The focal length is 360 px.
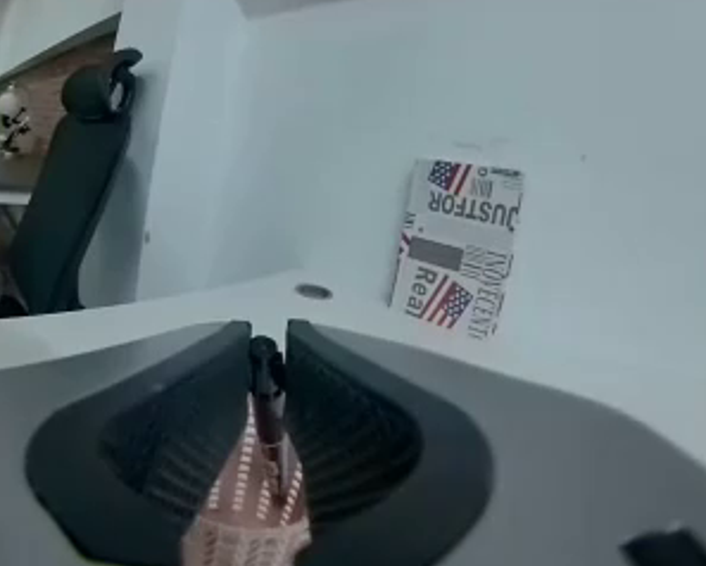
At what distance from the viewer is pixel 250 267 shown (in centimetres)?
84.4

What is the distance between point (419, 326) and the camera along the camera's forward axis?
0.600m

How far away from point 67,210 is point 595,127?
97.7 cm

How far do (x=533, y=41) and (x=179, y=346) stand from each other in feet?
2.081

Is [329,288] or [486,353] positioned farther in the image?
[329,288]

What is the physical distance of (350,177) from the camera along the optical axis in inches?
26.51

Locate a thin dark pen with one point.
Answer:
(262, 391)

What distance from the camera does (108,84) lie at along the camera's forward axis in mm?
531

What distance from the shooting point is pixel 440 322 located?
0.611 m

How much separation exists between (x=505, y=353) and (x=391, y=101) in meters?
0.460

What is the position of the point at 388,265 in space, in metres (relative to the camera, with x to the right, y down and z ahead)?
(0.064, -0.031, 0.671)

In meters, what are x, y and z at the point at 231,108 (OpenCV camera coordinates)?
(-0.302, -0.430, 0.793)

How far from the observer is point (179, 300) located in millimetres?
492

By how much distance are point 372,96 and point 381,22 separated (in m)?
0.152

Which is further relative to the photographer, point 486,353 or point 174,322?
point 486,353

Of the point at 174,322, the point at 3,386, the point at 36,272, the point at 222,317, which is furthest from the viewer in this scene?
the point at 36,272

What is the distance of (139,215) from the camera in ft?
2.391

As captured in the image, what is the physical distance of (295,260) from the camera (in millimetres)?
772
